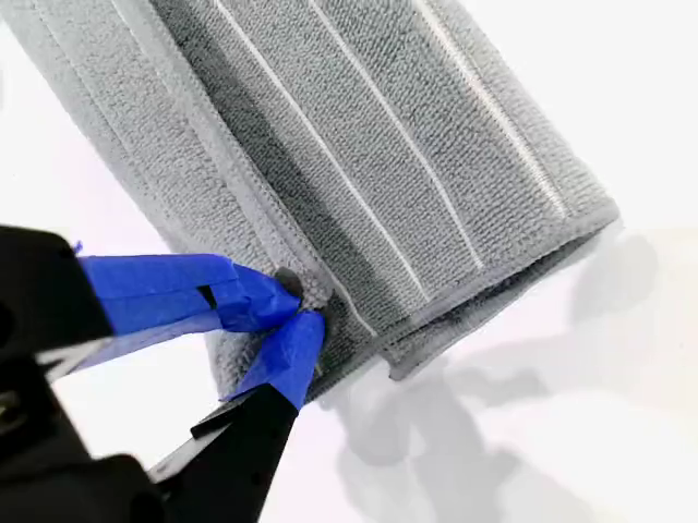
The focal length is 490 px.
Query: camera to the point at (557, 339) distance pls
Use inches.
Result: About 5.3 in.
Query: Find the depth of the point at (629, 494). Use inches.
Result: About 5.2 in.
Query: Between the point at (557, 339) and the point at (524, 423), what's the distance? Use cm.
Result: About 2.7 cm.
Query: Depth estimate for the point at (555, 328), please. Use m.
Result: About 0.134 m.
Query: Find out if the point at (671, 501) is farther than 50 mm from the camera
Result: Yes.
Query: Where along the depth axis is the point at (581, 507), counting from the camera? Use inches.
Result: About 5.4 in.
